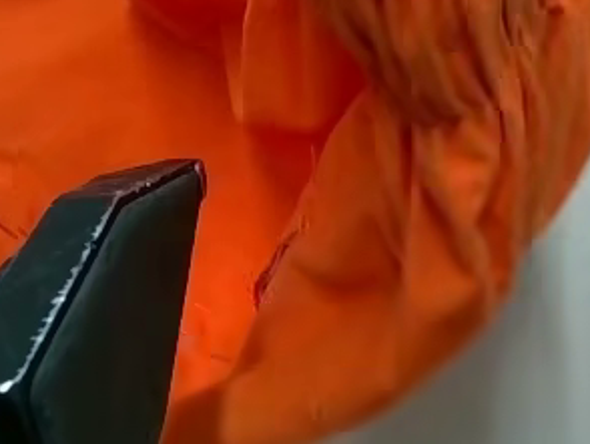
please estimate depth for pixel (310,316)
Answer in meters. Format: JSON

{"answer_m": 0.12}

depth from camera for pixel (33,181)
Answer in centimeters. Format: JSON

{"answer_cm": 17}

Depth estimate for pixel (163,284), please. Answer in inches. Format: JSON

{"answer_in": 3}

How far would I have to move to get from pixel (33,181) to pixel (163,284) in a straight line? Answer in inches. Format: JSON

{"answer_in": 4}

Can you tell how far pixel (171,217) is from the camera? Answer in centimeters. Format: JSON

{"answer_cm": 9}

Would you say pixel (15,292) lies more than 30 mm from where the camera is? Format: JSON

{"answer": true}

